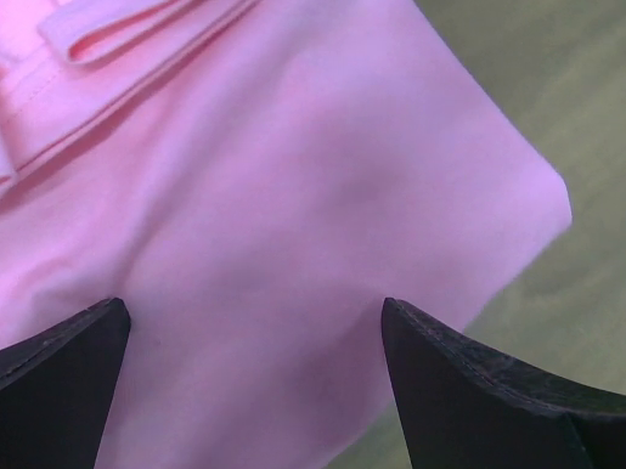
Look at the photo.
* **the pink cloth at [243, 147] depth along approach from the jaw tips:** 4.3 cm.
